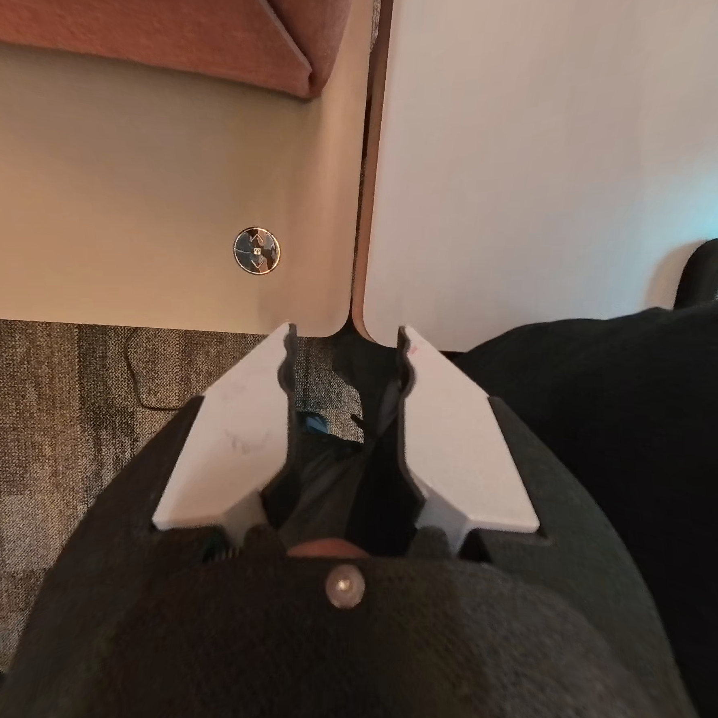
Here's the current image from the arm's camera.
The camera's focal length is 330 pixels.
(1) I'd like the distance from the camera to the surface at (308, 242).
a) 13.0 cm
b) 25.5 cm
Solution: b)
(2) I'd like the distance from the camera to the surface at (698, 48).
a) 12.9 cm
b) 27.5 cm
c) 6.1 cm
d) 2.9 cm
Solution: b)
(3) I'd like the distance from the camera to the surface at (360, 540).
a) 5.9 cm
b) 20.3 cm
c) 11.0 cm
d) 37.5 cm
Solution: b)
(4) I'd like the distance from the camera to the surface at (589, 261).
a) 19.3 cm
b) 28.3 cm
Solution: b)
(5) I'd like the distance from the camera to the surface at (24, 177).
a) 20.4 cm
b) 42.0 cm
c) 86.4 cm
d) 9.9 cm
Solution: a)
(6) I'd like the distance from the camera to the surface at (444, 225).
a) 24.4 cm
b) 42.7 cm
Solution: a)
